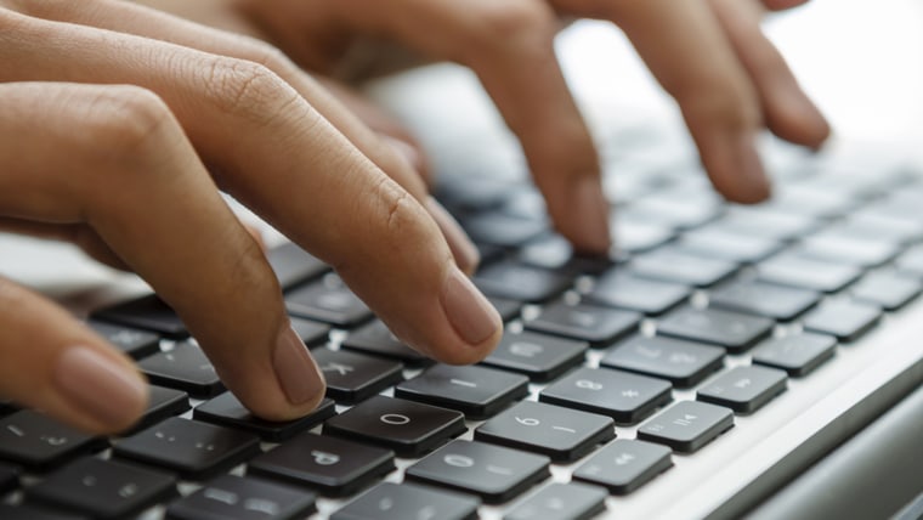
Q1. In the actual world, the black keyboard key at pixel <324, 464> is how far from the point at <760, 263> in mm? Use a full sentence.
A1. In the real scene, the black keyboard key at pixel <324, 464> and the point at <760, 263> are separated by 131 mm, point to point.

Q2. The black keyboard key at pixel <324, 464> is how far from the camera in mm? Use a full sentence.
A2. The z-distance from the camera to the black keyboard key at pixel <324, 464> is 241 mm.

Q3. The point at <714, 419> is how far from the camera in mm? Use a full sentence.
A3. The distance from the camera to the point at <714, 419> is 261 mm.

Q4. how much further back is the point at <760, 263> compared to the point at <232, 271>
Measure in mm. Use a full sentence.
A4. Relative to the camera, the point at <760, 263> is deeper than the point at <232, 271> by 89 mm.

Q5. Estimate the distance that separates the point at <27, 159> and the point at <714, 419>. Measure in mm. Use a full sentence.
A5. Going straight from the point at <27, 159> to the point at <714, 419> covers 103 mm.

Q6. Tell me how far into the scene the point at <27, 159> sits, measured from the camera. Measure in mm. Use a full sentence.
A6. The estimated depth of the point at <27, 159> from the camera is 250 mm.

